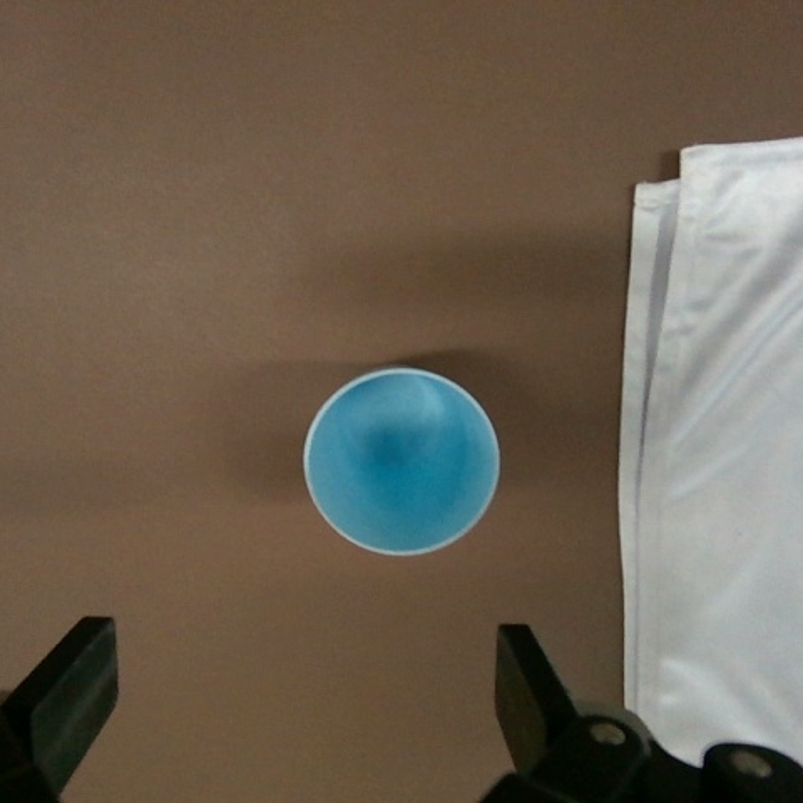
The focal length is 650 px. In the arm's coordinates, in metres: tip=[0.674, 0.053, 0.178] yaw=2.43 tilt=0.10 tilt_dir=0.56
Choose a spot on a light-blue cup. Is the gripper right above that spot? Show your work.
Light-blue cup: at (400, 444)
Going straight down, the gripper lands at: (330, 514)
Error right in the image ≈ 0.032 m
Error up in the image ≈ 0.012 m
Image right, in the arm's axes = (cos(yaw), sin(yaw)) = (cos(2.43), sin(2.43)) = (-0.757, 0.653)
Image up, in the arm's axes = (-sin(yaw), cos(yaw)) = (-0.653, -0.757)
Move = error right × image right + error up × image up = 0.032 × (-0.757, 0.653) + 0.012 × (-0.653, -0.757) = (-0.032, 0.012) m
Target = tip + move = (0.674, 0.053) + (-0.032, 0.012) = (0.642, 0.065) m
Length of the move = √((-0.032)² + 0.012²) = 0.034 m
Lined up (within 0.02 m)? 0.034 ≥ 0.02, so no
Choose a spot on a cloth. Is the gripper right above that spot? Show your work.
Cloth: at (750, 467)
Going straight down, the gripper lands at: (330, 514)
Error right in the image ≈ 0.215 m
Error up in the image ≈ -0.003 m
Image right, in the arm's axes = (cos(yaw), sin(yaw)) = (cos(2.43), sin(2.43)) = (-0.757, 0.653)
Image up, in the arm's axes = (-sin(yaw), cos(yaw)) = (-0.653, -0.757)
Move = error right × image right + error up × image up = 0.215 × (-0.757, 0.653) + (-0.003) × (-0.653, -0.757) = (-0.161, 0.143) m
Target = tip + move = (0.674, 0.053) + (-0.161, 0.143) = (0.513, 0.196) m
Length of the move = √((-0.161)² + 0.143²) = 0.215 m
Lined up (within 0.02 m)? 0.215 ≥ 0.02, so no
